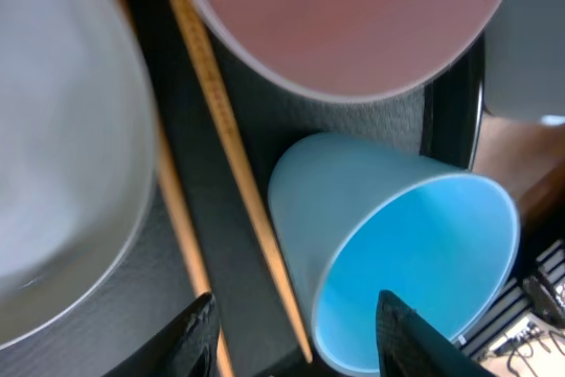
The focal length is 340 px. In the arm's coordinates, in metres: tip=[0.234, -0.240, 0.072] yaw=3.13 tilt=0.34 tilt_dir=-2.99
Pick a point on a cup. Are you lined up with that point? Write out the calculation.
Cup: at (396, 223)
Going straight down, the gripper lands at: (296, 309)
Offset right in the image: about 0.061 m
Offset up in the image: about -0.004 m
Image right, in the arm's axes = (cos(yaw), sin(yaw)) = (cos(3.13), sin(3.13)) = (-1.000, 0.012)
Image up, in the arm's axes = (-sin(yaw), cos(yaw)) = (-0.012, -1.000)
Move = offset right * image right + offset up * image up = 0.061 * (-1.000, 0.012) + (-0.004) * (-0.012, -1.000) = (-0.061, 0.005) m
Goal = tip + move = (0.234, -0.240) + (-0.061, 0.005) = (0.173, -0.235) m
Length of the move = sqrt((-0.061)^2 + 0.005^2) = 0.061 m
Lined up (within 0.02 m)? 0.061 >= 0.02, so no
